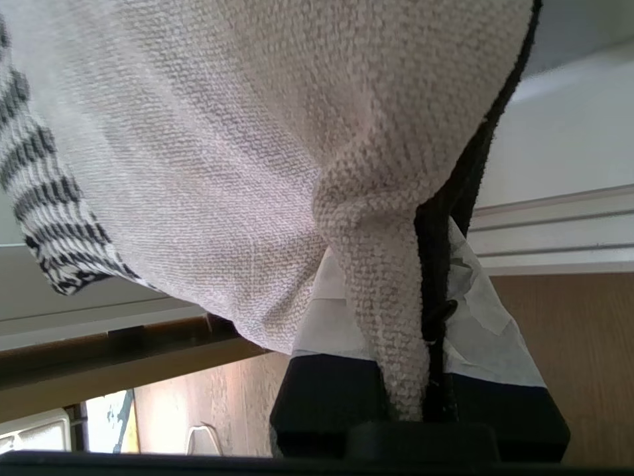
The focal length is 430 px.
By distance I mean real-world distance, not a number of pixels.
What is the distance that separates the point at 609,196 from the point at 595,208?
22 millimetres

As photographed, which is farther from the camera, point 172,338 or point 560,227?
point 172,338

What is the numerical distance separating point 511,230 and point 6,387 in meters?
0.748

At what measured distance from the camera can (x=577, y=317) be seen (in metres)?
0.610

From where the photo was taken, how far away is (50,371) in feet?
2.236

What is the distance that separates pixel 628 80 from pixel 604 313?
1.034 ft

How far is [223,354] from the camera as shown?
81.7 cm

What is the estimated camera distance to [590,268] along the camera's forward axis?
537 mm

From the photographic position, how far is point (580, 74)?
0.527m

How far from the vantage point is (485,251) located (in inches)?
25.14

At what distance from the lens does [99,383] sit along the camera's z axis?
690 mm

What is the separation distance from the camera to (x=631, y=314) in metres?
0.556

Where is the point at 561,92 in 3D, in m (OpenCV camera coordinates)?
(0.326, -0.194, 0.546)

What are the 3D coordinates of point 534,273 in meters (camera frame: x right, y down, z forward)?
(0.314, 0.052, 0.595)

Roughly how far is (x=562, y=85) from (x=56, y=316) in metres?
0.714

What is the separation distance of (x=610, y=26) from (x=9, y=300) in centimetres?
79.4

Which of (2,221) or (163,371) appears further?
(163,371)

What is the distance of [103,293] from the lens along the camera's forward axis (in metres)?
0.598

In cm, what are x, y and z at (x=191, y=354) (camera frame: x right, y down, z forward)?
(-22.0, 20.8, 78.7)

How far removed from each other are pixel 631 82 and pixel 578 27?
10.4 centimetres
